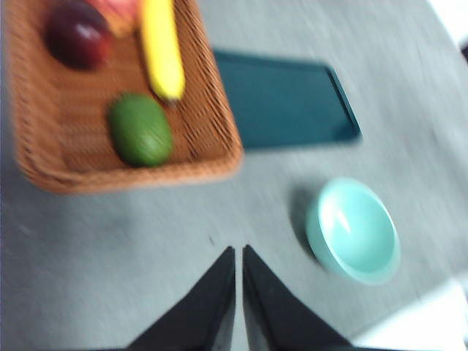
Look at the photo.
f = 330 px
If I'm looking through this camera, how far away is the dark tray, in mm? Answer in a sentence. It's 512 mm away.
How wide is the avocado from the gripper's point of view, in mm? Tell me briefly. Roughly 55 mm.
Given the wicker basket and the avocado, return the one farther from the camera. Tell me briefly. The wicker basket, by depth.
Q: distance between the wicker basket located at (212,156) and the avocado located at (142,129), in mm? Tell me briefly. 86 mm
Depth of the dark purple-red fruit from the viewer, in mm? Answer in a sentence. I'd say 318 mm.
